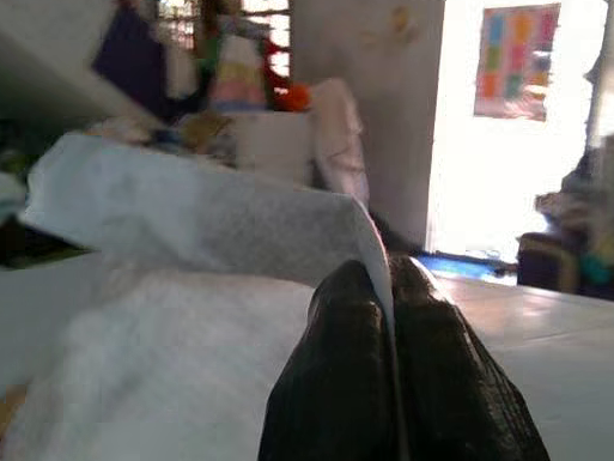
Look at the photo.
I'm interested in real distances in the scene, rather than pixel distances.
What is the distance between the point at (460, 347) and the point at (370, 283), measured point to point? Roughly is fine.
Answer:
20 mm
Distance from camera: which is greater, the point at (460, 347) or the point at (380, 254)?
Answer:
the point at (380, 254)
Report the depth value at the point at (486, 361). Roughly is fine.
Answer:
64 mm
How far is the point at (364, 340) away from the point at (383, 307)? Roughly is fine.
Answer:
11 mm
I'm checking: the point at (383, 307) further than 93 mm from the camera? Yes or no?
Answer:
no
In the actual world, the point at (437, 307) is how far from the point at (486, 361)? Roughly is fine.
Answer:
11 mm
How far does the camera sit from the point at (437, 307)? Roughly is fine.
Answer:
71 mm
